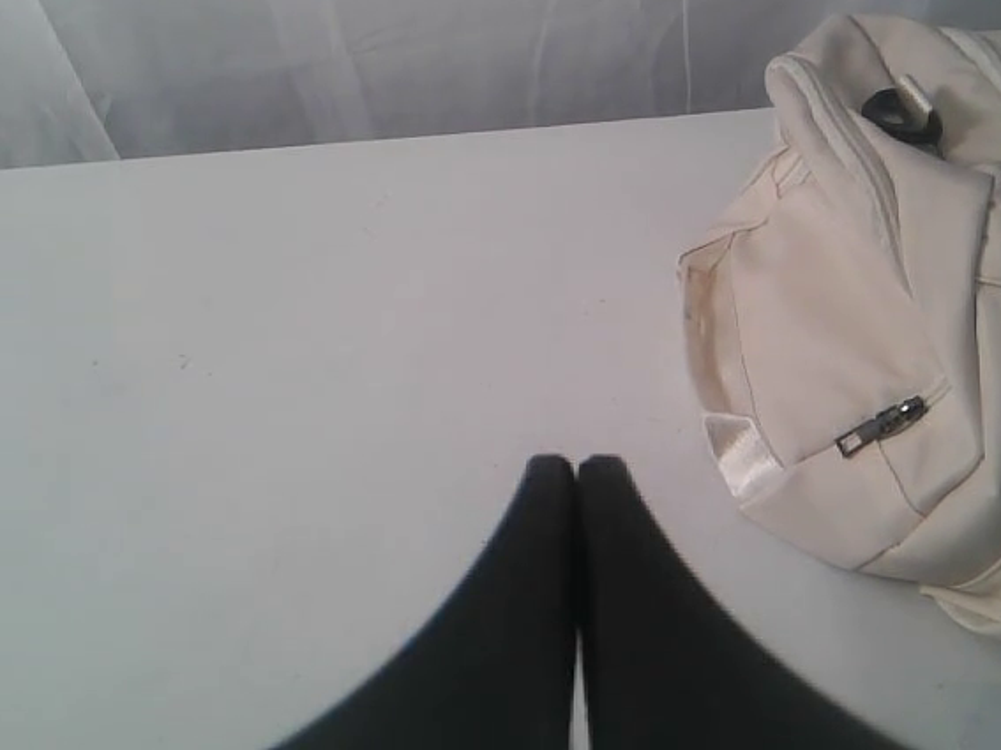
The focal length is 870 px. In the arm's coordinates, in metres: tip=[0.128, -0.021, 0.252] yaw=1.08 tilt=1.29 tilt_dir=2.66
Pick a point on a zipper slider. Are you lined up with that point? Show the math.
Zipper slider: at (904, 413)
Spot straight below the gripper: below the image
Gap right in the image ≈ 0.138 m
Gap up in the image ≈ 0.191 m
Image right, in the arm's axes = (cos(yaw), sin(yaw)) = (cos(1.08), sin(1.08)) = (0.471, 0.882)
Image up, in the arm's axes = (-sin(yaw), cos(yaw)) = (-0.882, 0.471)
Move = gap right × image right + gap up × image up = 0.138 × (0.471, 0.882) + 0.191 × (-0.882, 0.471) = (-0.103, 0.212) m
New position = tip + move = (0.128, -0.021) + (-0.103, 0.212) = (0.025, 0.191) m
Distance to move = √((-0.103)² + 0.212²) = 0.236 m
Lined up (within 0.02 m)? 0.236 ≥ 0.02, so no
